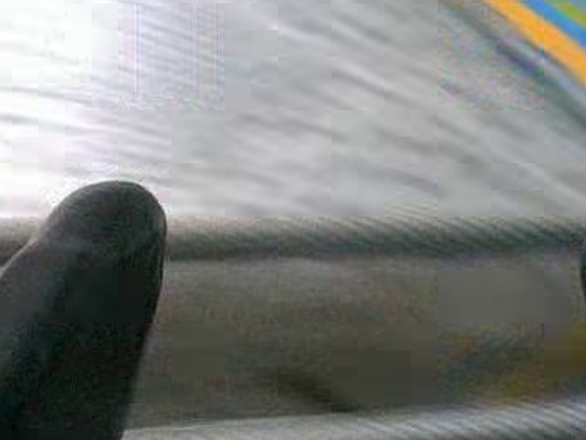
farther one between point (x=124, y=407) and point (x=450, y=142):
point (x=450, y=142)
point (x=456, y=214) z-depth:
189 mm
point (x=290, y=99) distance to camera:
217 mm
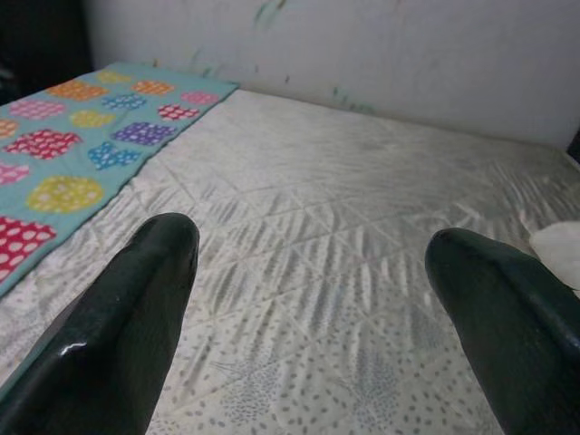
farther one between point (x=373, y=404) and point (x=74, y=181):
point (x=74, y=181)
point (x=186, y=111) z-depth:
1143 mm
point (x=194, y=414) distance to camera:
416 mm
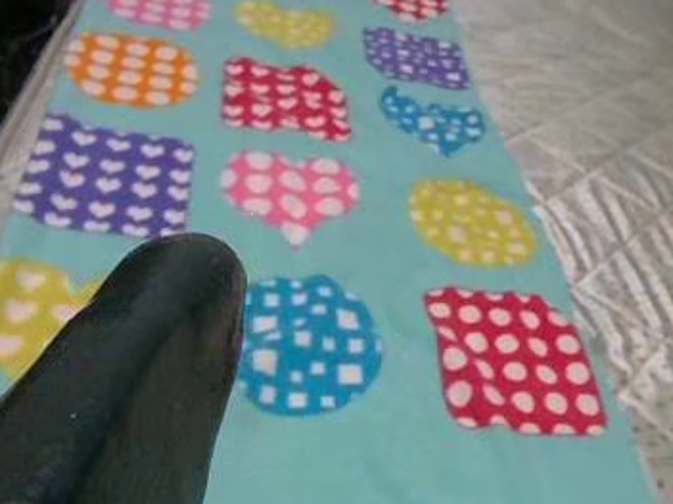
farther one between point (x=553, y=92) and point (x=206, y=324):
point (x=553, y=92)
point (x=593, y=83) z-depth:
1053 mm
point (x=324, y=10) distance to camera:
1008 mm
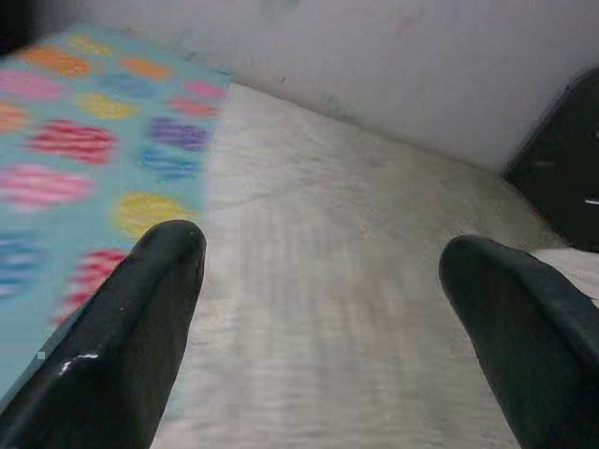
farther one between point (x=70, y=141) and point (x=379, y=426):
point (x=70, y=141)
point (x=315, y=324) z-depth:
596 mm
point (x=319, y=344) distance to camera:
568 mm
